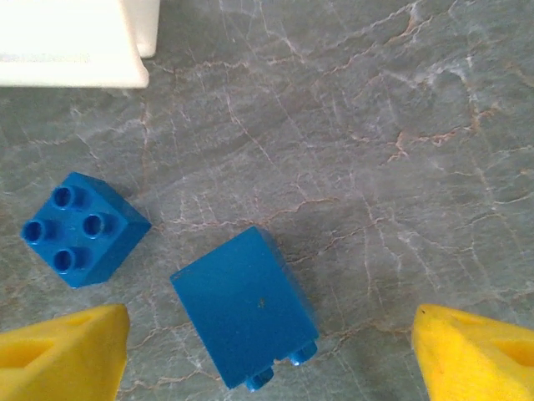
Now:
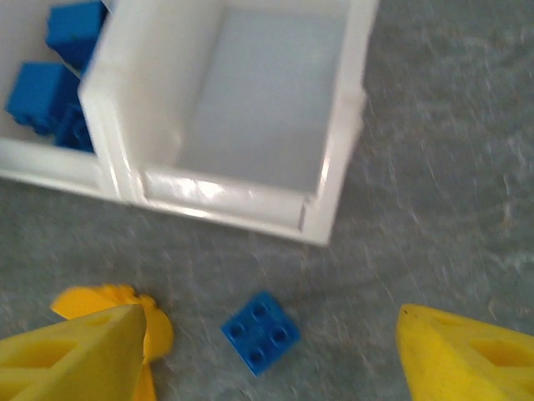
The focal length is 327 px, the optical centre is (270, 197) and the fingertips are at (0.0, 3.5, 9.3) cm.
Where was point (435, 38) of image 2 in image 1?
out of view
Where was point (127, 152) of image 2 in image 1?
out of view
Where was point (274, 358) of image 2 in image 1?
[93, 260]
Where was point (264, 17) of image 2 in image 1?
out of view
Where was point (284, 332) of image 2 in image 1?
[98, 218]
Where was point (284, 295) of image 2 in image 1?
[126, 182]
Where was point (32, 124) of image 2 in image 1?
out of view
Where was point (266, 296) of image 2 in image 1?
[77, 178]
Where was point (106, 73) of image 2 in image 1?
out of view
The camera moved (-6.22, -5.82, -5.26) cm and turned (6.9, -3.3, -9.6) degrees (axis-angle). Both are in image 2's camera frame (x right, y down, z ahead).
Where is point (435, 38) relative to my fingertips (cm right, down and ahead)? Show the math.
Same point in image 1: out of view, so can't triangulate
Depth by eye: about 23.0 cm
Right of the camera: about 11.8 cm
Down from the camera: about -11.3 cm
Offset = (right, down, depth) - fingertips = (11.8, -11.3, 23.0) - (0.0, 3.5, 9.3) = (11.8, -14.8, 13.7) cm
Between the fingers? no
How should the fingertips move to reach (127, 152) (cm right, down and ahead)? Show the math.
Same point in image 1: out of view, so can't triangulate
Depth by eye: about 17.1 cm
Right of the camera = (x - centre x) * depth / focal length = (127 - 270) * 17.1 / 327 = -7.5 cm
Down from the camera = (y - centre y) * depth / focal length = (152 - 197) * 17.1 / 327 = -2.4 cm
Offset = (right, down, depth) - fingertips = (-7.5, -2.4, 17.1) - (0.0, 3.5, 9.3) = (-7.5, -5.9, 7.8) cm
Between the fingers? no
